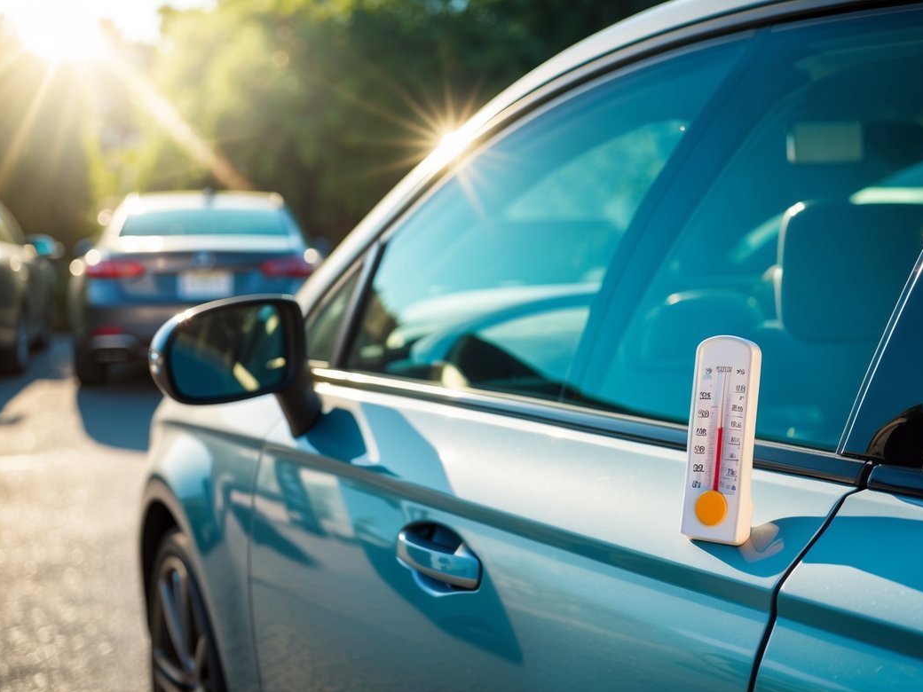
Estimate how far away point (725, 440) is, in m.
1.19
